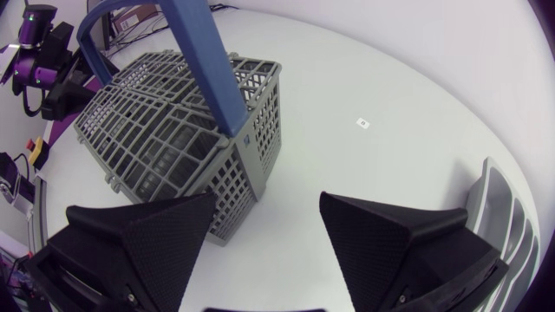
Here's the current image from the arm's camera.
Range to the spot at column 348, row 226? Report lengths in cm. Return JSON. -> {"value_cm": 7.6}
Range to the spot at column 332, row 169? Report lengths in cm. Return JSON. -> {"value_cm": 22.8}
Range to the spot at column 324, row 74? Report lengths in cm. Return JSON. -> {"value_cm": 34.0}
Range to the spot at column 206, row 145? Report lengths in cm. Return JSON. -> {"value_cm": 12.3}
